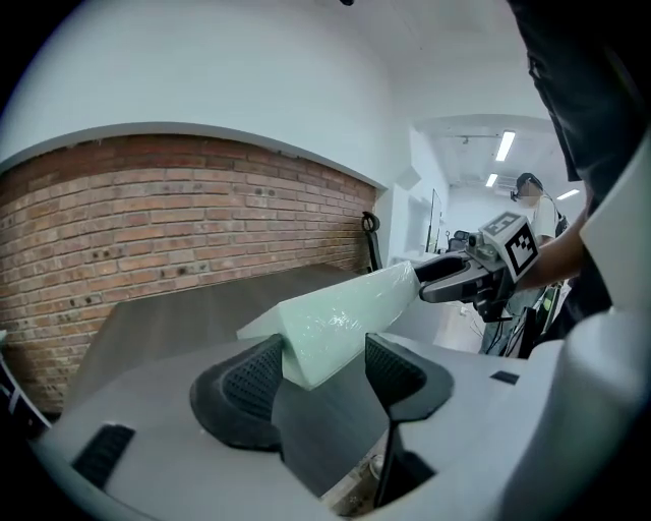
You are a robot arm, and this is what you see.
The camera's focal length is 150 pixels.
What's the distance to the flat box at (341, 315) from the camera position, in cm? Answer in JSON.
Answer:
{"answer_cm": 10.4}
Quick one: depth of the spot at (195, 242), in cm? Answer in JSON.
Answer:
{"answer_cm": 55.2}
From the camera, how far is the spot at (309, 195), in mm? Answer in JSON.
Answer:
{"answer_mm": 927}
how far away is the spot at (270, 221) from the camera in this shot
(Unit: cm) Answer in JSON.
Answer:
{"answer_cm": 78.5}
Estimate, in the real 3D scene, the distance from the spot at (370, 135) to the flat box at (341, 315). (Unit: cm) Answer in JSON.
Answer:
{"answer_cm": 140.9}
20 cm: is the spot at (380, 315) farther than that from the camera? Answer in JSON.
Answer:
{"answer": false}
